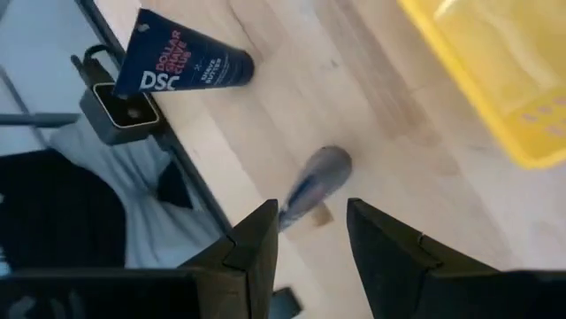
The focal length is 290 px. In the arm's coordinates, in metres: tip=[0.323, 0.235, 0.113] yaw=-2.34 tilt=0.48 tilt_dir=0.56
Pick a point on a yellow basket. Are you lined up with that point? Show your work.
Yellow basket: at (496, 39)
Spot straight below the gripper: (369, 154)
Offset right in the picture ≈ 0.065 m
Offset up in the picture ≈ 0.072 m
Picture right, in the arm's axes = (cos(yaw), sin(yaw)) = (cos(-2.34), sin(-2.34)) = (-0.696, -0.718)
Picture up, in the arm's axes = (-sin(yaw), cos(yaw)) = (0.718, -0.696)
Move = offset right * picture right + offset up * picture up = 0.065 * (-0.696, -0.718) + 0.072 * (0.718, -0.696) = (0.006, -0.097) m
New position = tip + move = (0.323, 0.235) + (0.006, -0.097) = (0.329, 0.138) m
Distance to move = sqrt(0.006^2 + (-0.097)^2) = 0.097 m
Lined up (within 0.02 m)? 0.097 >= 0.02, so no
